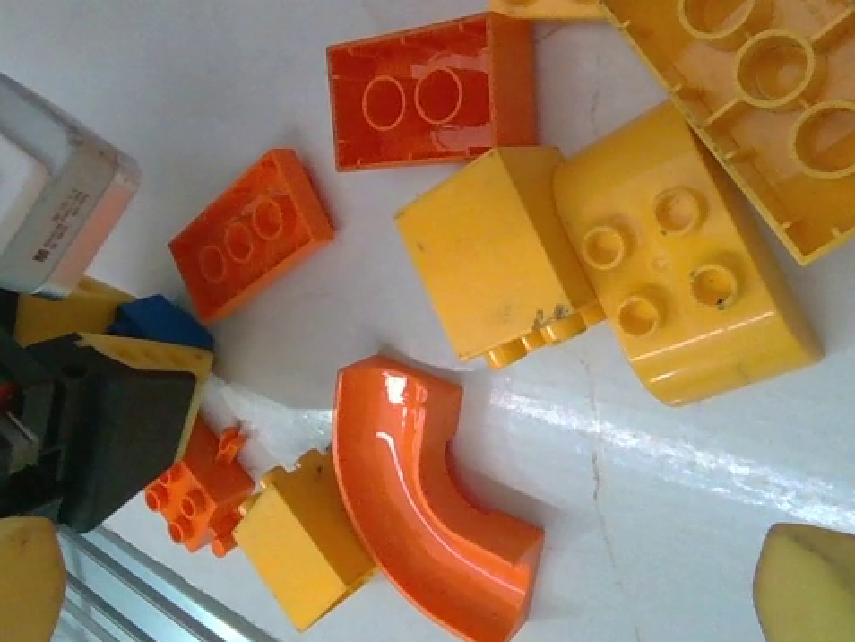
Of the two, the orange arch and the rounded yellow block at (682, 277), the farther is the orange arch.
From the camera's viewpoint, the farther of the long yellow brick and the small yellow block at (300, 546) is the small yellow block.
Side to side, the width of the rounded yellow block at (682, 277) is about 3.4cm.
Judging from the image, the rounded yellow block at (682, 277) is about 5.9cm long.
